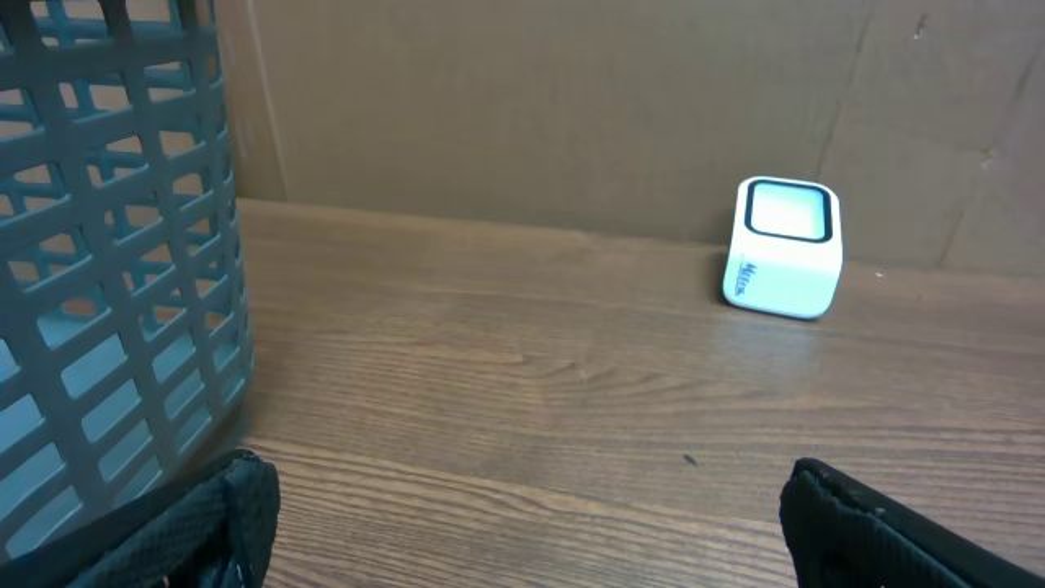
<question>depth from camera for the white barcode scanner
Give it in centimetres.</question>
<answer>44.4 cm.</answer>
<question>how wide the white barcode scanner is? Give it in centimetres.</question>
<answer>9.0 cm.</answer>
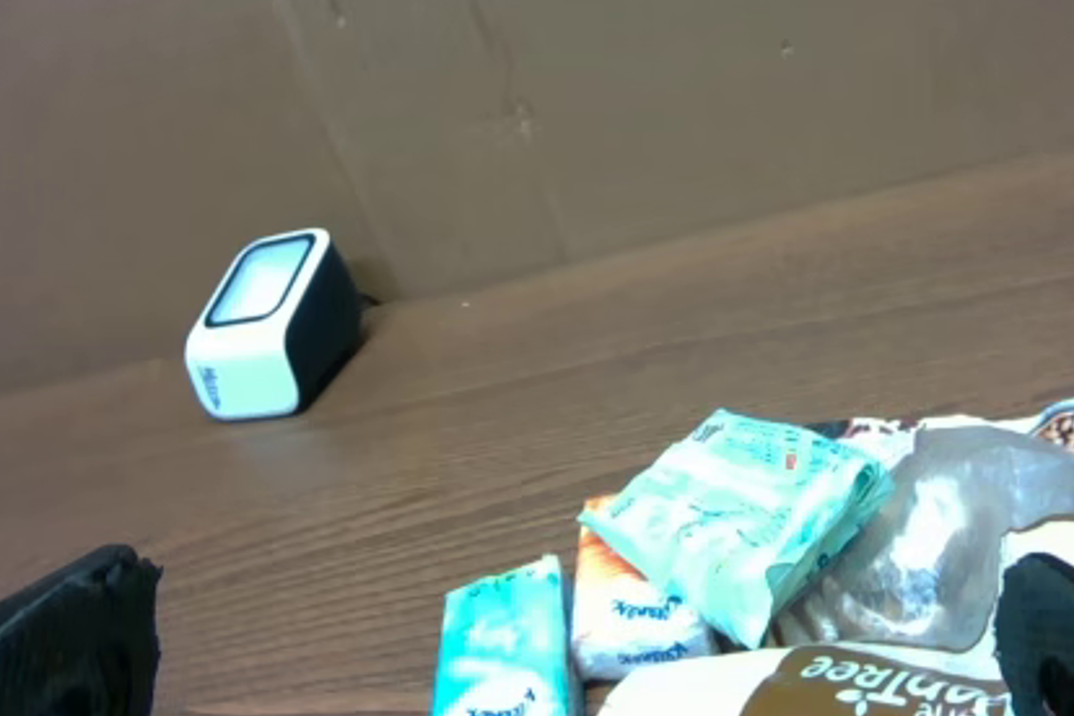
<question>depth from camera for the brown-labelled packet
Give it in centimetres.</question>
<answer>19.6 cm.</answer>
